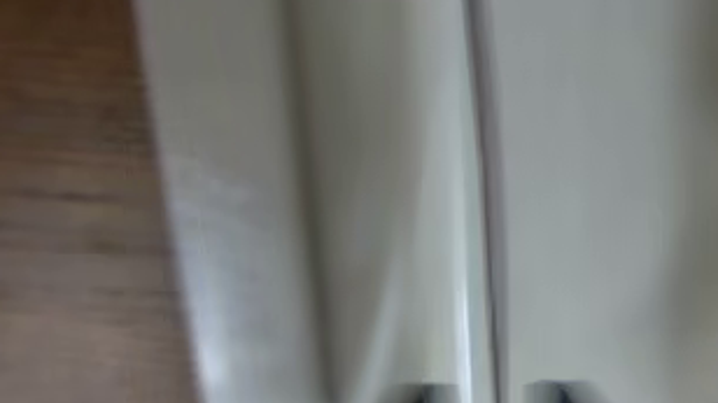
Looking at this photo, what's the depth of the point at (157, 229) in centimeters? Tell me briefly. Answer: Roughly 16.2 cm from the viewpoint.
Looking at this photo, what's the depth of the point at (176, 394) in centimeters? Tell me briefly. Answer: Roughly 17.8 cm from the viewpoint.
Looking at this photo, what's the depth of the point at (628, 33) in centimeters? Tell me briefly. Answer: Roughly 12.0 cm from the viewpoint.
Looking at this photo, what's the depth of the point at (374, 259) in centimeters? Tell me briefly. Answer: Roughly 15.2 cm from the viewpoint.
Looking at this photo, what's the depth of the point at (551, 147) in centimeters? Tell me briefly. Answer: Roughly 13.2 cm from the viewpoint.
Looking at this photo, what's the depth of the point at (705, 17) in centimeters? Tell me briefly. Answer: Roughly 11.6 cm from the viewpoint.
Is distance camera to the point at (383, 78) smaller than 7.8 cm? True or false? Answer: false
